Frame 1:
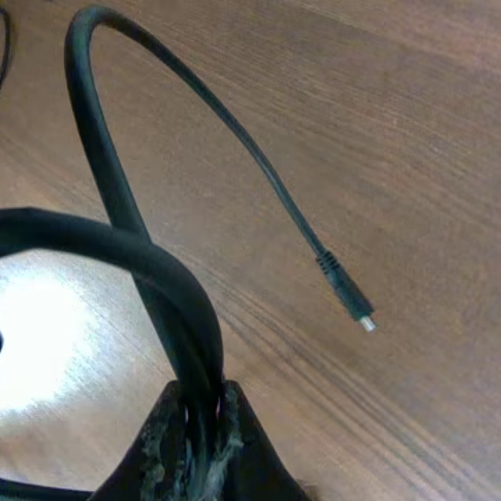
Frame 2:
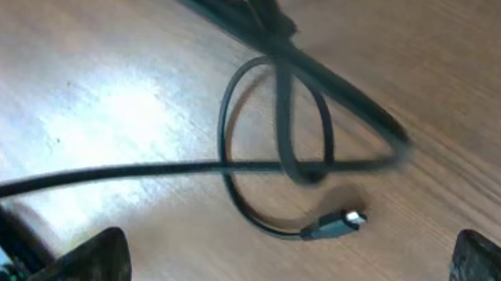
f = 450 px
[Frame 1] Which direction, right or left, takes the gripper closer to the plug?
right
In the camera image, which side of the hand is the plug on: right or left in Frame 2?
right
